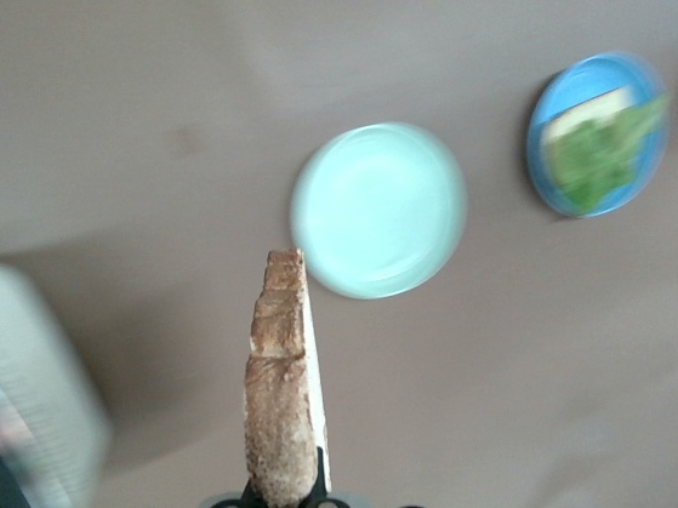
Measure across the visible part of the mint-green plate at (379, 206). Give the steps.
Physical size ~ 20.1 cm
Edge pixels: (378, 124), (378, 297)
Size in pixels = 297 - 124 = 173 px
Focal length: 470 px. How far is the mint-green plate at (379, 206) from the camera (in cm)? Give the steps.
Depth = focal length * physical size / size in pixels = 470 * 20.1 / 173 = 54.6 cm
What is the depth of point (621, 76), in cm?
60.3
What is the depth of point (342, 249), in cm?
55.9
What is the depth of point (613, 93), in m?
0.60
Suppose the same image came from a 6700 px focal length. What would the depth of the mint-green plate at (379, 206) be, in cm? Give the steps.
Depth = focal length * physical size / size in pixels = 6700 * 20.1 / 173 = 778.4 cm
